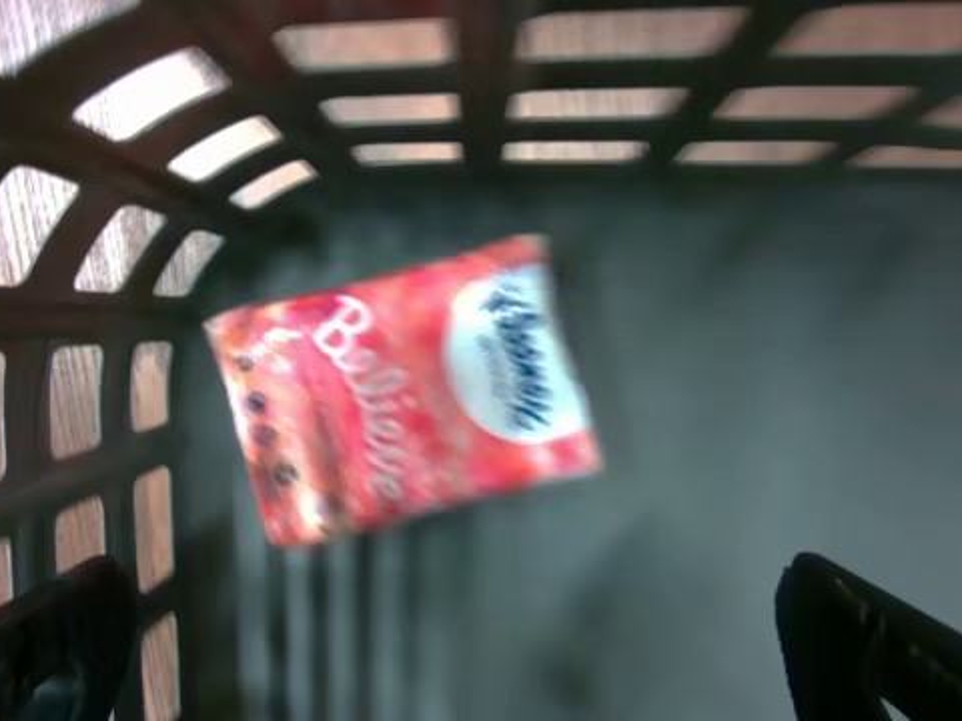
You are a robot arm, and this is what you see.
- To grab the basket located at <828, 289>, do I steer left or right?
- right
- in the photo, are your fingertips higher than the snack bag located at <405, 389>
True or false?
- false
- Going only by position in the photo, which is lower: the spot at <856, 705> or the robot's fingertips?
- the spot at <856, 705>
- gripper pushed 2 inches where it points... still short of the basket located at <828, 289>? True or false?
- true
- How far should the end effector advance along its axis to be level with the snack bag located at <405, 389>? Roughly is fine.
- 7 centimeters
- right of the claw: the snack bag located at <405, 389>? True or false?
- false
